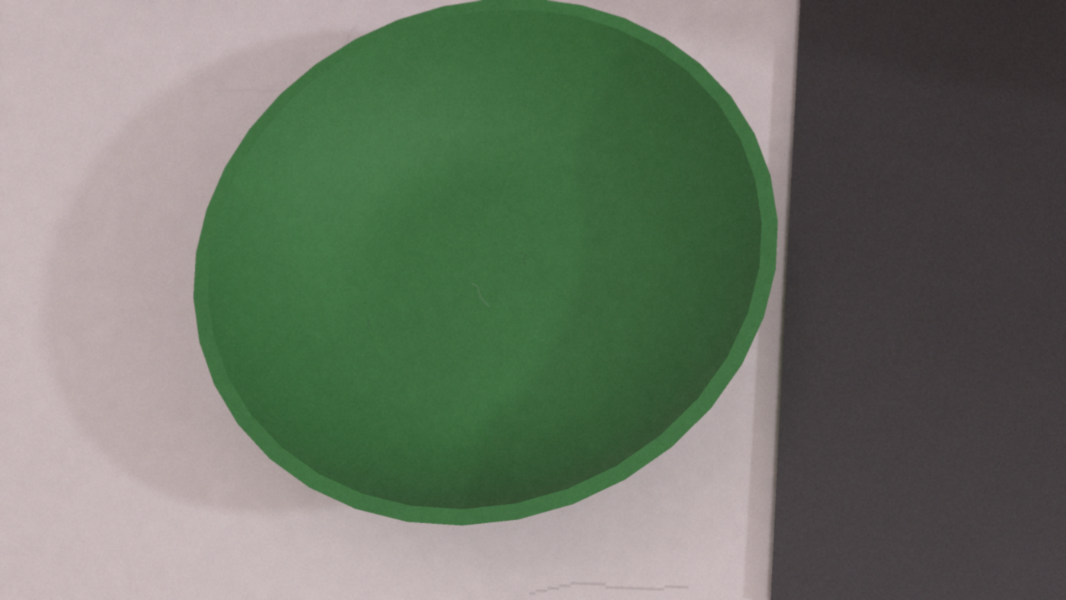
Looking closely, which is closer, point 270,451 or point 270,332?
point 270,451

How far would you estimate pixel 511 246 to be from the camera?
0.291 m

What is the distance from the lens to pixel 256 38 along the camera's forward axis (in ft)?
1.088

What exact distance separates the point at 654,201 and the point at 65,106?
14.7 cm

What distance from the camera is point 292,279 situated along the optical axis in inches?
11.36

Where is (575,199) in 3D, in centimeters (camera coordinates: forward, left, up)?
(29.3, -0.9, 2.1)

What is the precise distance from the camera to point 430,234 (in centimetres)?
29.5

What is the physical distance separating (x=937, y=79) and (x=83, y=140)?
194mm

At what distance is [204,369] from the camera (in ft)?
0.966

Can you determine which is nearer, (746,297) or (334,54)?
(746,297)

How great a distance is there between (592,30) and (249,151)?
0.075m

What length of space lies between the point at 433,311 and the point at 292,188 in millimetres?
40

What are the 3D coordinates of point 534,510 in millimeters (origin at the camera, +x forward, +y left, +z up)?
(243, 0, -37)

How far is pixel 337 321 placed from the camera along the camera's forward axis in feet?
0.945

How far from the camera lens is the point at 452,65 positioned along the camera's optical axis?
29.9cm

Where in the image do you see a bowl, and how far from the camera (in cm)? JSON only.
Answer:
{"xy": [485, 261], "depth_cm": 29.0}

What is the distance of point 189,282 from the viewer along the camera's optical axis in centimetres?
30.4
